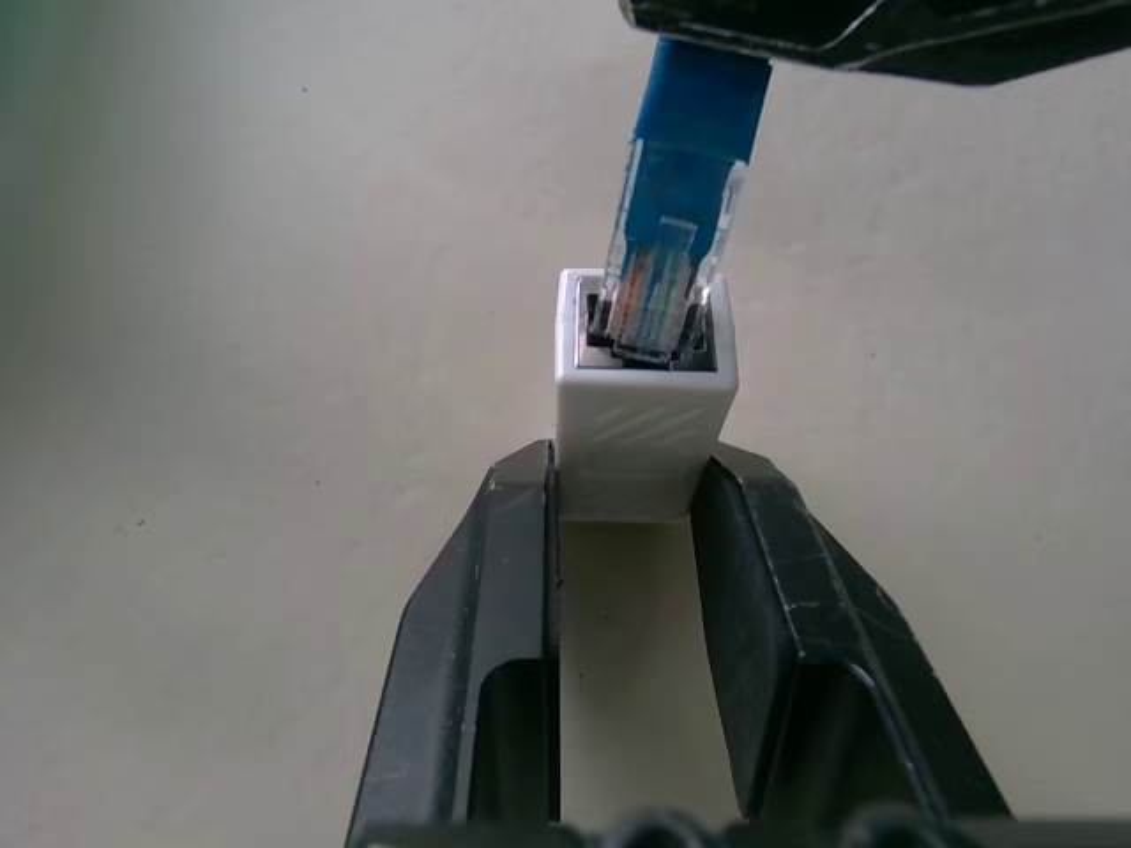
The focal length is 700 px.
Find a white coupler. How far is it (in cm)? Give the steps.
Location: (644, 398)
Endpoints: (558, 394), (734, 397)
Size in the image = sqrt((734 - 558)^2 + (397 - 394)^2) = 176 px
Physical size ≈ 2.0 cm
Depth = focal length * physical size / size in the image = 700 * 2.0 / 176 = 8.0 cm
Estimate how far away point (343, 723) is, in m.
0.093
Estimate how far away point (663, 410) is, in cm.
7.9
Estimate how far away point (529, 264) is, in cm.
12.4
